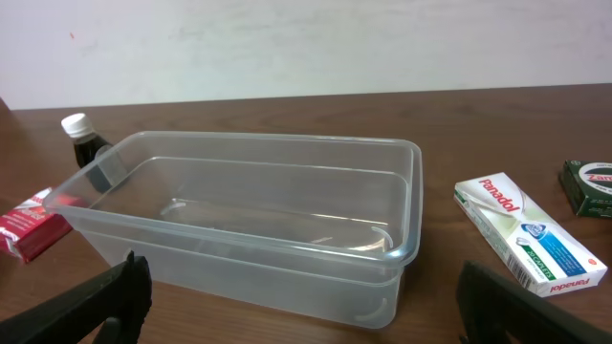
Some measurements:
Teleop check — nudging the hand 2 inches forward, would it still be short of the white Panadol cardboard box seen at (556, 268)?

yes

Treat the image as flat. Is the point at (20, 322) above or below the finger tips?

below

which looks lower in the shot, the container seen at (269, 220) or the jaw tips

the jaw tips

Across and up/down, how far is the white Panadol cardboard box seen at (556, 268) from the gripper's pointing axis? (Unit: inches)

7.4 inches right, 3.5 inches down

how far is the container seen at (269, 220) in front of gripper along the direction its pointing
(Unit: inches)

8.8 inches

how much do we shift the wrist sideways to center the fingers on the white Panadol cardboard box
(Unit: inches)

7.4 inches right

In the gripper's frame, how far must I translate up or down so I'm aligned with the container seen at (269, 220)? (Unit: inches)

4.9 inches down

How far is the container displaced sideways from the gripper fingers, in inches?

1.6 inches left

